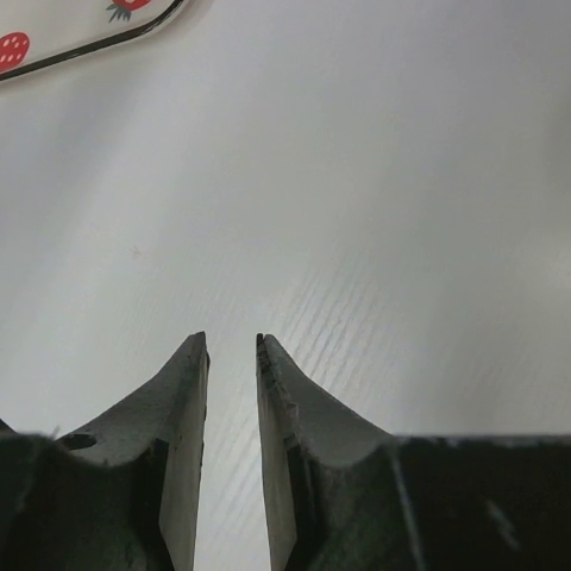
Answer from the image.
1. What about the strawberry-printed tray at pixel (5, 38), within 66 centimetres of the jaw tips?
Yes
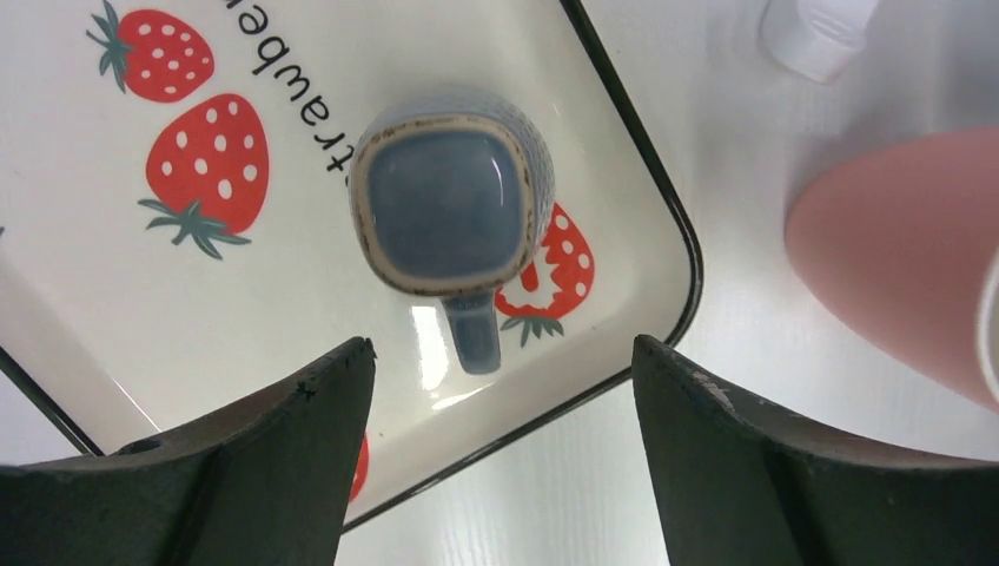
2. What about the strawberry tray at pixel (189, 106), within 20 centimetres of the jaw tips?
Yes
